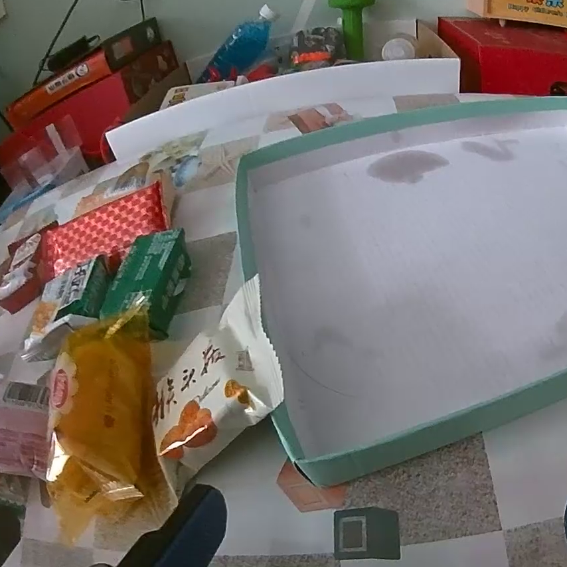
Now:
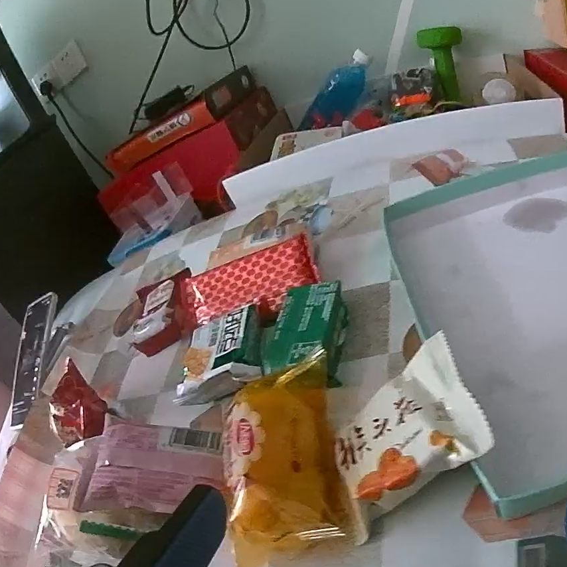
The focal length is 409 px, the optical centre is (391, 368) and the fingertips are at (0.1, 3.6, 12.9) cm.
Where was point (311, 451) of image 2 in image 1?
[129, 407]
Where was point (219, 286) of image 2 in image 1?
[75, 238]
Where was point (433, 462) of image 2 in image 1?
[229, 416]
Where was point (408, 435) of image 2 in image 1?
[208, 386]
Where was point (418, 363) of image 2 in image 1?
[233, 310]
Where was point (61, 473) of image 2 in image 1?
out of view
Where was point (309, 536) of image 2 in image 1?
[112, 496]
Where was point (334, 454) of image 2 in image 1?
[151, 410]
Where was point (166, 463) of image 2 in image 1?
[0, 420]
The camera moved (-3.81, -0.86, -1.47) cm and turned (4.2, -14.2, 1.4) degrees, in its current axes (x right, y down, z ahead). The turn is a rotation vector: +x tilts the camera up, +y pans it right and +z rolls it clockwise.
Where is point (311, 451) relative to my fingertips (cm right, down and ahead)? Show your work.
Same point in image 1: (129, 407)
Lens distortion: too large to triangulate
Depth ≈ 19.3 cm
Right of the camera ≈ -3.9 cm
Down from the camera ≈ 4.0 cm
Offset = (right, down, depth) - fingertips = (-3.9, 4.0, 19.3) - (0.1, 3.6, 12.9) = (-4.0, 0.4, 6.4) cm
Between the fingers? no
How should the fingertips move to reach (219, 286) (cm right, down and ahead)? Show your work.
Same point in image 1: (75, 238)
Lens distortion: too large to triangulate
Depth ≈ 29.8 cm
Right of the camera ≈ -13.6 cm
Down from the camera ≈ -6.5 cm
Offset = (right, down, depth) - fingertips = (-13.6, -6.5, 29.8) - (0.1, 3.6, 12.9) = (-13.7, -10.1, 16.9) cm
Between the fingers? no
